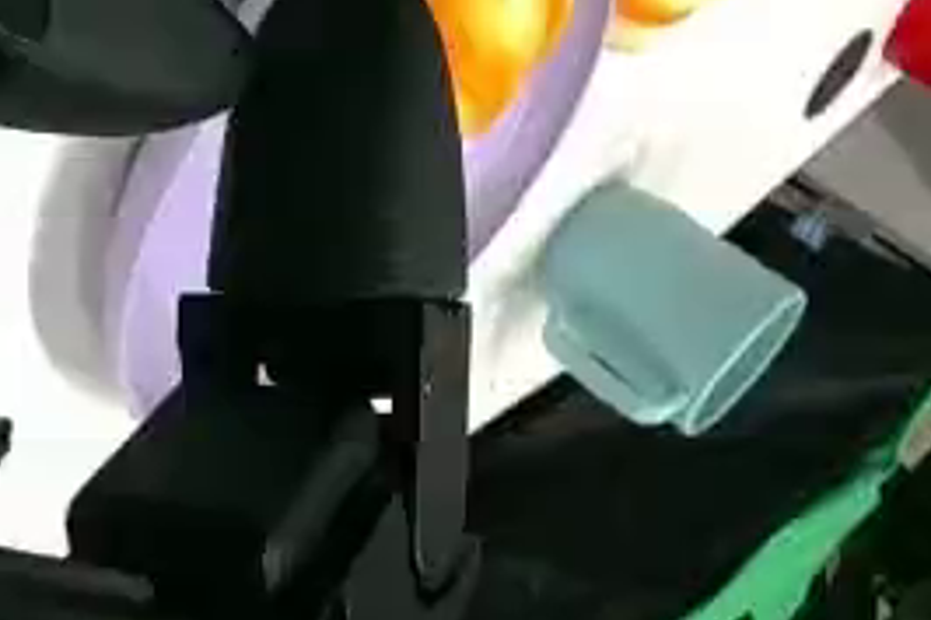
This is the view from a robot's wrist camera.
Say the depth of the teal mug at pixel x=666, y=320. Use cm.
It's about 56.8 centimeters away.
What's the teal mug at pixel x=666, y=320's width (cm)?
I'd say 8.2 centimeters.
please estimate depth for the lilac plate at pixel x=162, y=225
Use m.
About 0.348 meters from the camera.
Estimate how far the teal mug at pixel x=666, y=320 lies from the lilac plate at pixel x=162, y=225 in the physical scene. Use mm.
approx 292 millimeters
